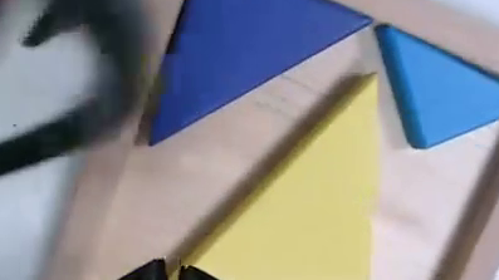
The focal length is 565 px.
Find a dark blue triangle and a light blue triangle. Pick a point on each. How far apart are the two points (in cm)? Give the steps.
Dark blue triangle: pixel (238, 34), depth: about 16.2 cm
Light blue triangle: pixel (448, 94), depth: about 16.5 cm
Difference in the image plane: about 6.3 cm
Depth difference = 16.5 - 16.2 = 0.3 cm
Distance = sqrt(difference in the image plane^2 + depth difference^2) = sqrt(6.3^2 + 0.3^2) = 6.3 cm
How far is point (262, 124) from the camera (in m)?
0.170
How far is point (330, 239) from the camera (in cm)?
17.4
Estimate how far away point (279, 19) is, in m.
0.161
